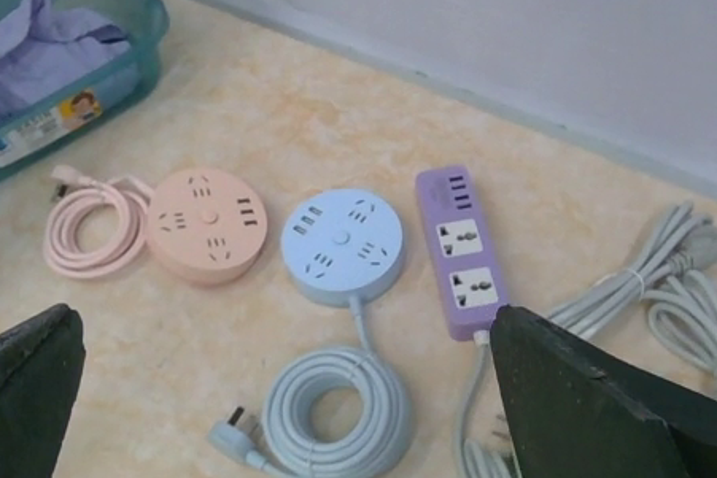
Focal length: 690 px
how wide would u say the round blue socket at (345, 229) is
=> 4 in
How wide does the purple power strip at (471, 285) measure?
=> 2 in
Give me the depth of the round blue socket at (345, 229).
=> 24 in
